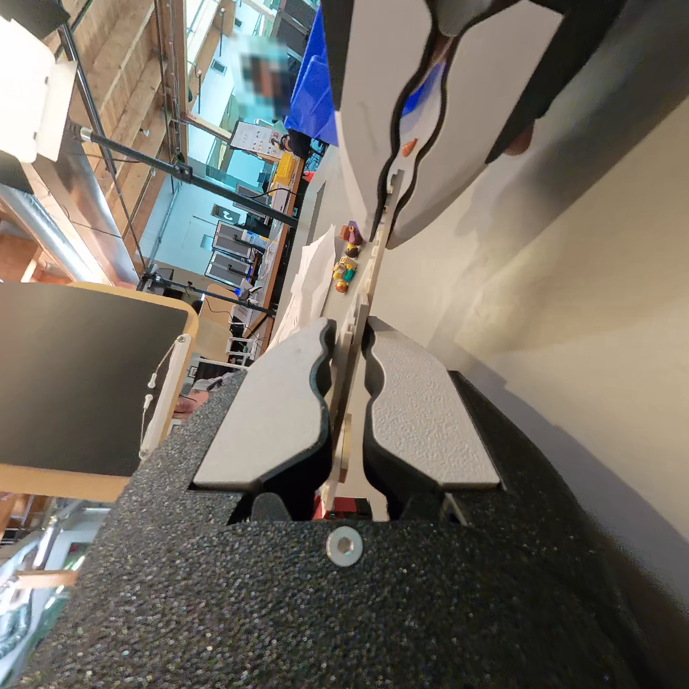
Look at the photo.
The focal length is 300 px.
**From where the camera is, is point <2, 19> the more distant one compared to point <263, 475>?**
yes

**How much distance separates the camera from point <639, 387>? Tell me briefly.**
About 8.8 centimetres.

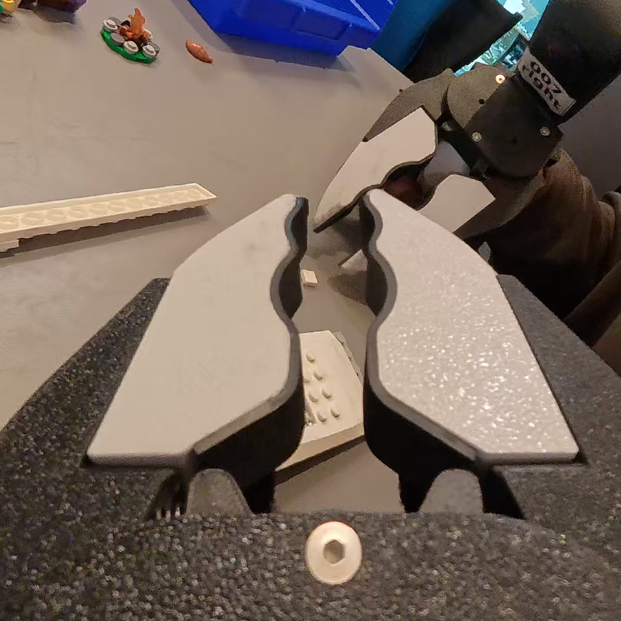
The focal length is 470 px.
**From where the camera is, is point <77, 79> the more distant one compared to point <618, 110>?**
no

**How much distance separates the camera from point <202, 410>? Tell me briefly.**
About 7.3 centimetres.

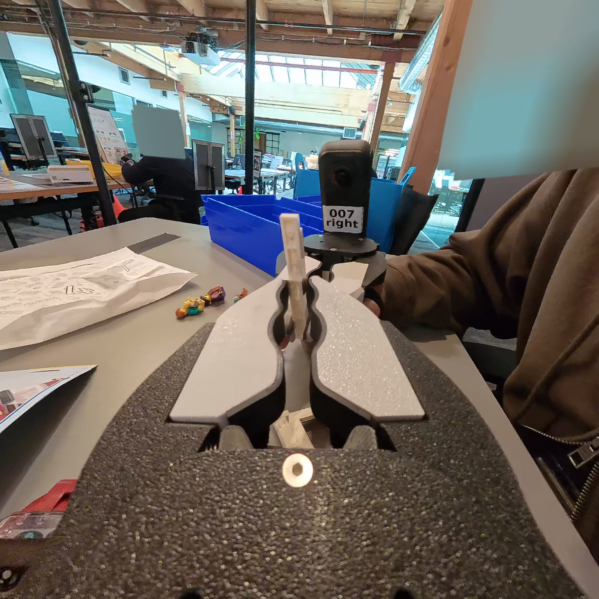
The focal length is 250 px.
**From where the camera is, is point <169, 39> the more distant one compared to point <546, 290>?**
yes

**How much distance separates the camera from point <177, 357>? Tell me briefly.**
About 8.0 centimetres.

